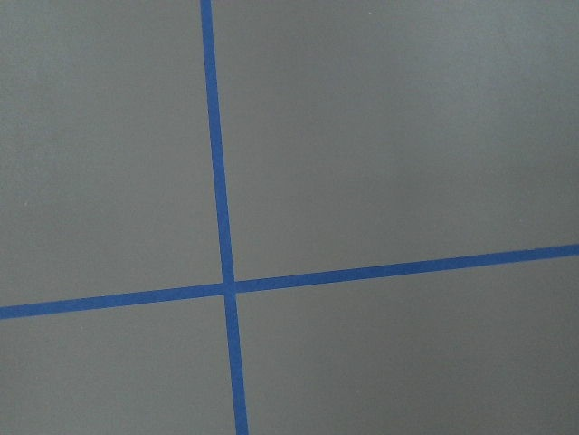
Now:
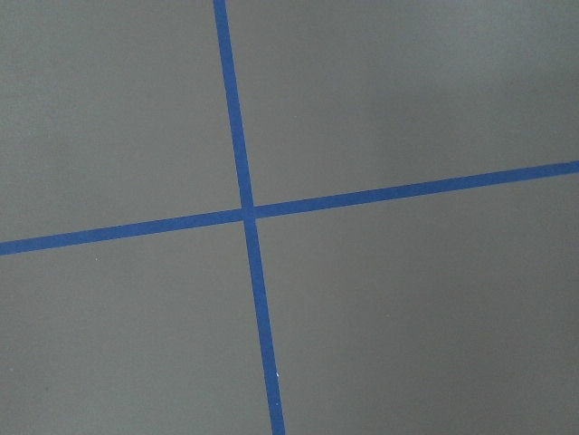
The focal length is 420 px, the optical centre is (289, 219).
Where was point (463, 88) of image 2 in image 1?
[434, 177]
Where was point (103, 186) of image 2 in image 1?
[92, 257]
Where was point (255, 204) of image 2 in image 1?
[236, 279]
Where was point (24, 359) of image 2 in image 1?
[5, 423]
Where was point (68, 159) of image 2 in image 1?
[60, 230]
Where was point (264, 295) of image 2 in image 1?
[240, 368]
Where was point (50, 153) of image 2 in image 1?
[43, 224]
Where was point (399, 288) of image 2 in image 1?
[369, 365]
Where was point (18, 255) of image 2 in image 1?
[6, 320]
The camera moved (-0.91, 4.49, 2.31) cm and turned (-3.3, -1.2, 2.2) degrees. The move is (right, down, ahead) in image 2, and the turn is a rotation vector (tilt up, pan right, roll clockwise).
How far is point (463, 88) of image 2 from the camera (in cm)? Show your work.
In image 1: (434, 177)
Lens distortion: small
Corrected for the turn = (434, 177) rotated by (3.3, 1.2, -2.2) degrees = (443, 146)
Parallax in y = 146 - 88 = 58 px
Pixels from centre = 146 - 219 = -73 px
Depth = (focal length * move down - pixels from centre * move ahead) / parallax = (420 * 4.49 - (-73) * 2.31) / 58 = (1885.8 - (-168.63)) / 58 = 2054.43 / 58 = 35.4 cm
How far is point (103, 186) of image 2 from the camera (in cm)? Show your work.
In image 1: (92, 257)
Lens distortion: small
Corrected for the turn = (92, 257) rotated by (3.3, 1.2, -2.2) degrees = (105, 240)
Parallax in y = 240 - 186 = 54 px
Pixels from centre = 240 - 219 = 21 px
Depth = (focal length * move down - pixels from centre * move ahead) / parallax = (420 * 4.49 - 21 * 2.31) / 54 = (1885.8 - 48.51) / 54 = 1837.29 / 54 = 34.0 cm
